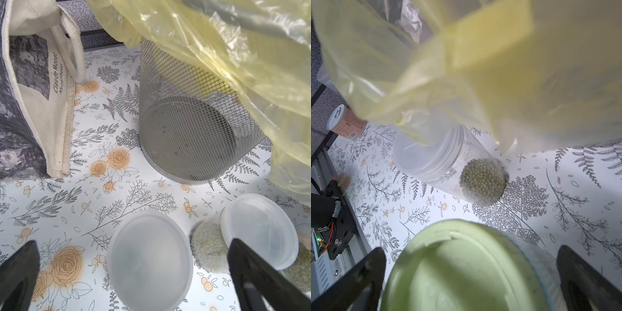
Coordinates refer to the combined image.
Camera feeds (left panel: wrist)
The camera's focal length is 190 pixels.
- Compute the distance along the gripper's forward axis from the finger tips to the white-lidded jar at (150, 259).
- 0.014 m
